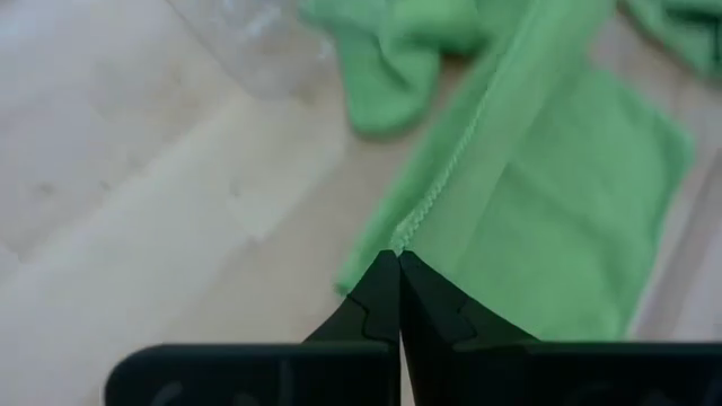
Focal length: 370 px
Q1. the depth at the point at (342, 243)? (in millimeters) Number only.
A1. 245

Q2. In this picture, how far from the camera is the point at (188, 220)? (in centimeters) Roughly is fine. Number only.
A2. 24

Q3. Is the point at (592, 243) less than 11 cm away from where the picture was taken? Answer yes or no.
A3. no

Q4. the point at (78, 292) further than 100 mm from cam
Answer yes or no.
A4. yes

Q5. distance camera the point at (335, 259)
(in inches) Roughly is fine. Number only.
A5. 9

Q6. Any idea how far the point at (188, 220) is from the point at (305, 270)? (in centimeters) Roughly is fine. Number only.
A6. 8

